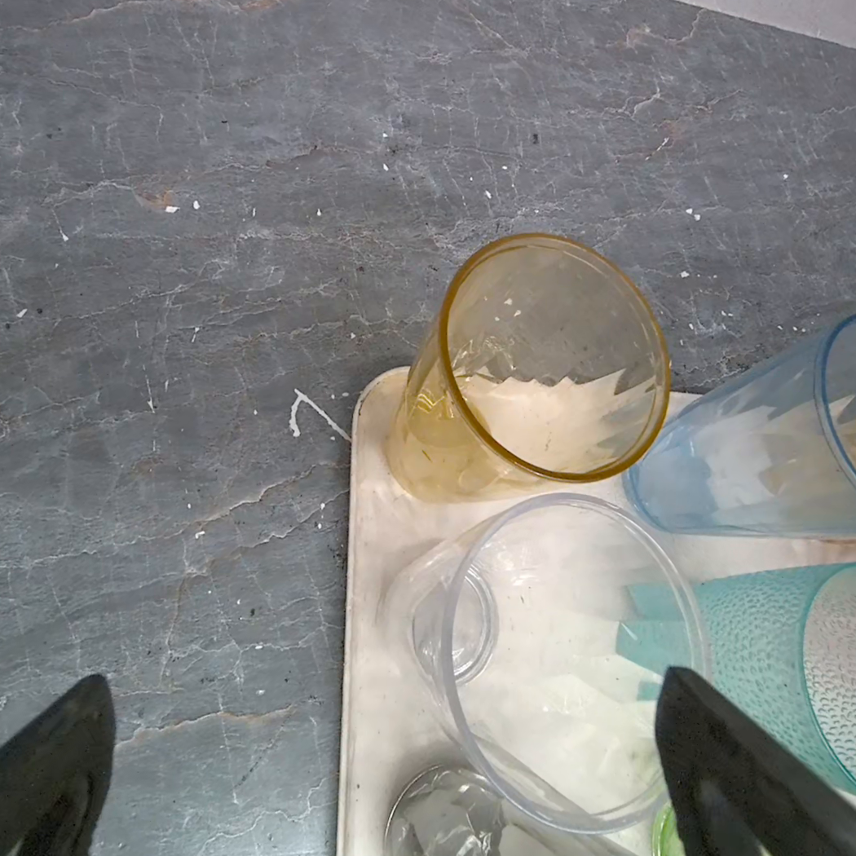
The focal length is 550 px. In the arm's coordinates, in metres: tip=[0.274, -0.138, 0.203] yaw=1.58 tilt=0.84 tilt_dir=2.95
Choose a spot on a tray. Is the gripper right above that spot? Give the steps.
Tray: at (391, 734)
Spot straight below the gripper: (296, 652)
Error right in the image ≈ 0.048 m
Error up in the image ≈ -0.035 m
Image right, in the arm's axes = (cos(yaw), sin(yaw)) = (cos(1.58), sin(1.58)) = (-0.009, 1.000)
Image up, in the arm's axes = (-sin(yaw), cos(yaw)) = (-1.000, -0.009)
Move = error right · image right + error up · image up = 0.048 · (-0.009, 1.000) + (-0.035) · (-1.000, -0.009) = (0.035, 0.048) m
Target = tip + move = (0.274, -0.138) + (0.035, 0.048) = (0.309, -0.090) m
Distance to move = √(0.035² + 0.048²) = 0.059 m
Lined up (within 0.02 m)? 0.059 ≥ 0.02, so no
